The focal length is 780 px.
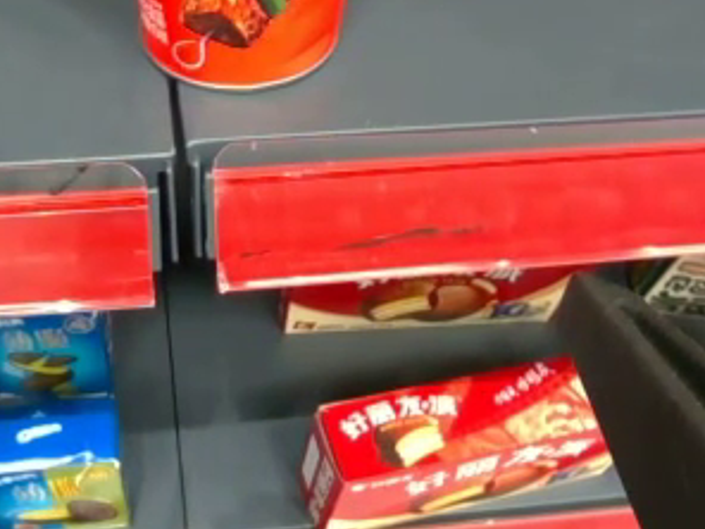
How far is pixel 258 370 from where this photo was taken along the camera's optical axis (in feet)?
2.185

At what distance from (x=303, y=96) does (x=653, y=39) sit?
5.17 inches

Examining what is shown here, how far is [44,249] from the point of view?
244 millimetres

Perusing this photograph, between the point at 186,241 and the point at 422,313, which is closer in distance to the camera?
the point at 186,241

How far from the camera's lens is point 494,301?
71.0 centimetres

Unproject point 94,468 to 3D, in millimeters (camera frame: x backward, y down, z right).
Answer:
(-475, 132, -167)

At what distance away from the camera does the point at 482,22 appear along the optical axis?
30.5 cm

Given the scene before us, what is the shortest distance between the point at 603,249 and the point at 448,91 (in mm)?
79

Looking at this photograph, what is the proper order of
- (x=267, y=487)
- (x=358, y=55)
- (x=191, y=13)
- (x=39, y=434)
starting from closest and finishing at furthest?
1. (x=191, y=13)
2. (x=358, y=55)
3. (x=39, y=434)
4. (x=267, y=487)

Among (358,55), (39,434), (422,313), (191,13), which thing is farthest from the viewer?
(422,313)

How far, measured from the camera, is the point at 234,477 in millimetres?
607

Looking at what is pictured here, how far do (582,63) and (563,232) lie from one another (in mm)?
60

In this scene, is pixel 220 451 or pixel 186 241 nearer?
pixel 186 241

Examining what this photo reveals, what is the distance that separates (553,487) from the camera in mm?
644

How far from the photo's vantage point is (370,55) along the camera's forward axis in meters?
0.289

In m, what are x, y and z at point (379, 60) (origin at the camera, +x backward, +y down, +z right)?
(-0.288, -0.072, 0.008)

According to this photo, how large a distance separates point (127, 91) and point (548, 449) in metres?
0.425

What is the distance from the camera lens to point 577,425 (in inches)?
22.28

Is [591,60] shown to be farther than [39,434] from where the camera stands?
No

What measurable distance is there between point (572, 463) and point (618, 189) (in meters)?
0.382

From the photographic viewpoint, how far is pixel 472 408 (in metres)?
0.558

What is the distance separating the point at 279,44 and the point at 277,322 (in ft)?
1.482

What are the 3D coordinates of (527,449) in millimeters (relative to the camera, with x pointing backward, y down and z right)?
(-561, 129, 118)
